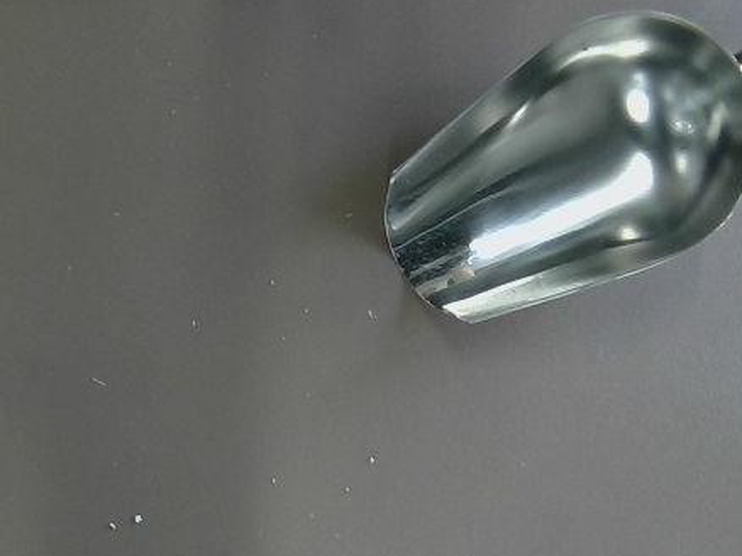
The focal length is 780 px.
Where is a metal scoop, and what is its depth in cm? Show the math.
Location: (576, 163)
Edges: (603, 18), (725, 219)
Apparent span = sqrt((725 - 603)**2 + (219 - 18)**2) = 235 px
Actual span ~ 9.2 cm
Distance from the camera = focal length * actual span / apparent span = 780 * 9.2 / 235 = 30.5 cm
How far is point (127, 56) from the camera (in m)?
0.34
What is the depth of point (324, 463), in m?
0.34
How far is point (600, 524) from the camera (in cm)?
34.3
